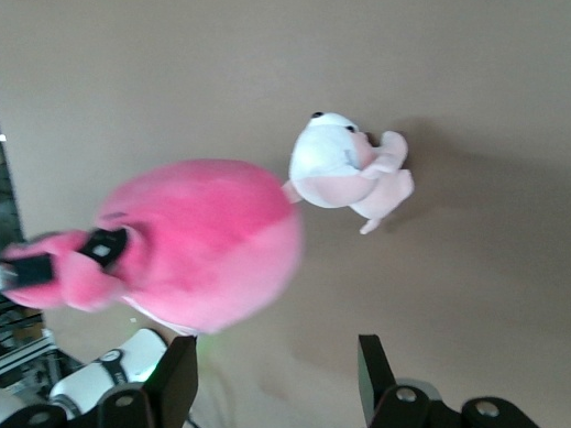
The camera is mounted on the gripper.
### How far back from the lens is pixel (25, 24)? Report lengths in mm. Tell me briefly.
1132 millimetres from the camera.

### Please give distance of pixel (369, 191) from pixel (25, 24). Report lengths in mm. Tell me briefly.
Roughly 1114 millimetres.

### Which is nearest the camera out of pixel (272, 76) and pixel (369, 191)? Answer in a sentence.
Pixel (369, 191) is nearer the lens.

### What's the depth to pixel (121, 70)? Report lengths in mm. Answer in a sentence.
I'd estimate 926 millimetres.

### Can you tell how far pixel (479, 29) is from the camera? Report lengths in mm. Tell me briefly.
About 485 millimetres from the camera.

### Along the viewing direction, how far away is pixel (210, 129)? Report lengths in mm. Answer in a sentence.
That's 804 millimetres.

